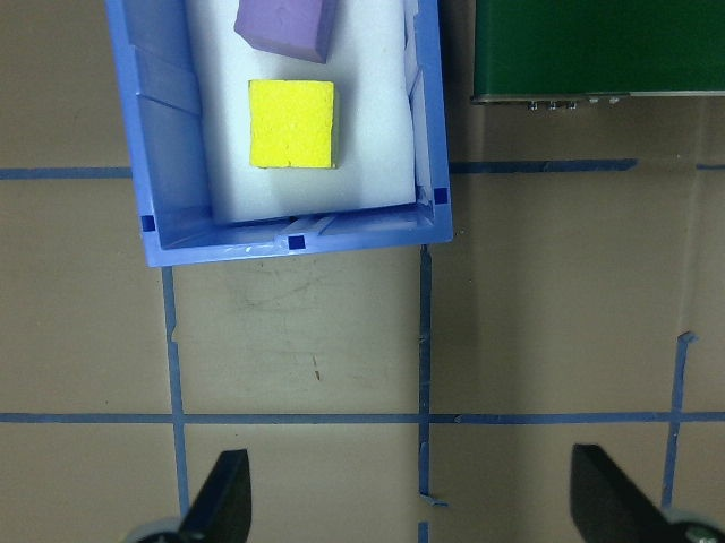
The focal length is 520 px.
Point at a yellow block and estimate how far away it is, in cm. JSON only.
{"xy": [292, 125], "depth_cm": 39.4}
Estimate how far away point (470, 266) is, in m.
0.49
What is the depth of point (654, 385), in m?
0.51
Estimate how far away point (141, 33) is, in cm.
35.5
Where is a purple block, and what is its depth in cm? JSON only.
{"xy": [283, 25], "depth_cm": 39.1}
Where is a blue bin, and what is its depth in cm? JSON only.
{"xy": [169, 171], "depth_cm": 38.2}
